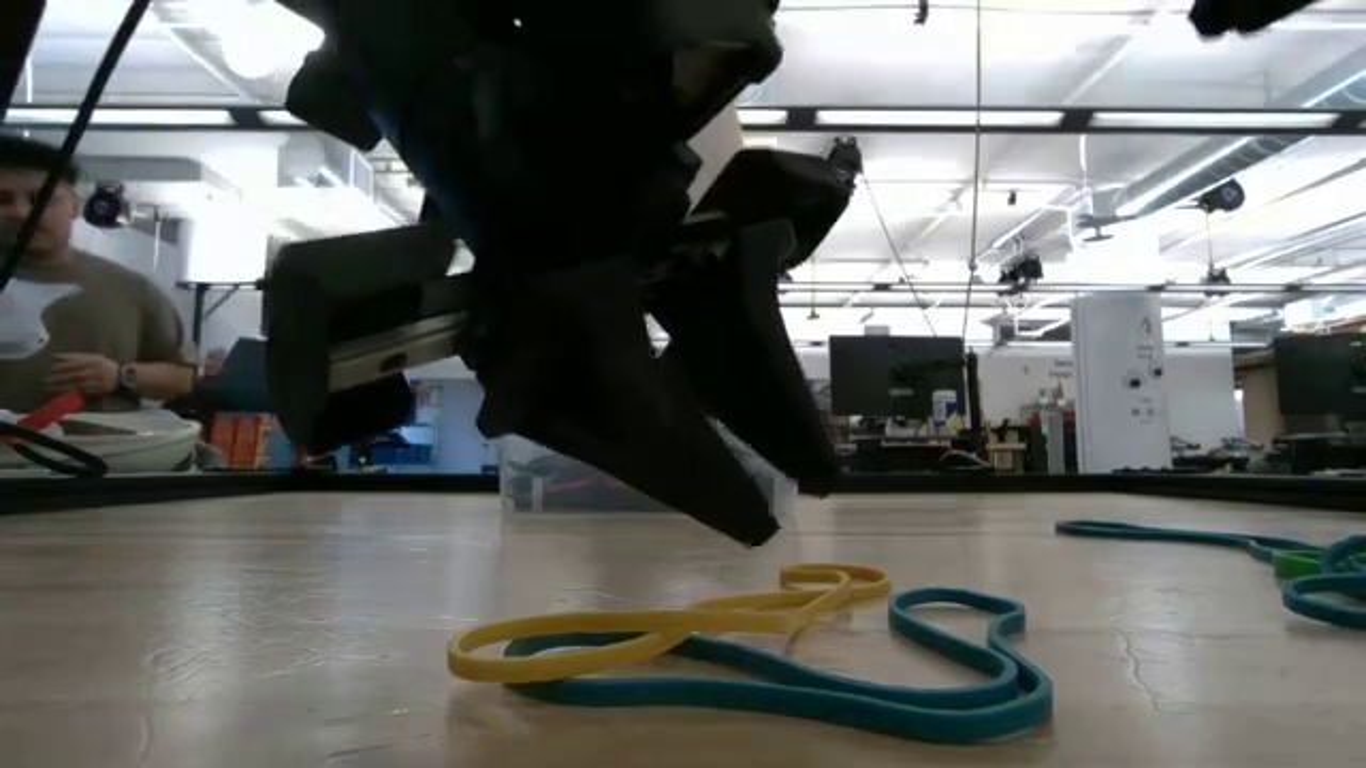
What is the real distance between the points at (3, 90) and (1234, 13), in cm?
54.4
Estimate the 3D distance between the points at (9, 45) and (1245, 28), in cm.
54.1
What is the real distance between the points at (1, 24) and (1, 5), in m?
0.009
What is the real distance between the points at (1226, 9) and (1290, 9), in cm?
1.7
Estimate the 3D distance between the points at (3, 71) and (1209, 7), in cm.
53.8
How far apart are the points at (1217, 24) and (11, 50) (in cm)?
53.8
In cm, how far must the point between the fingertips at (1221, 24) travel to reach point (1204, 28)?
0.5
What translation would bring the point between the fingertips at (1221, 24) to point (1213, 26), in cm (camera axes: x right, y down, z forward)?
0.1, -0.2, 0.5
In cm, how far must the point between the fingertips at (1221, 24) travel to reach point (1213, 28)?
0.6
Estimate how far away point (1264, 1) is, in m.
0.19
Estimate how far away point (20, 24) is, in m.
0.36
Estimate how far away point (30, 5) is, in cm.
36.2
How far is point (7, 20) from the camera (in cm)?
35.7
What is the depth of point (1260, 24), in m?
0.20
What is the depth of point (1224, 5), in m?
0.21
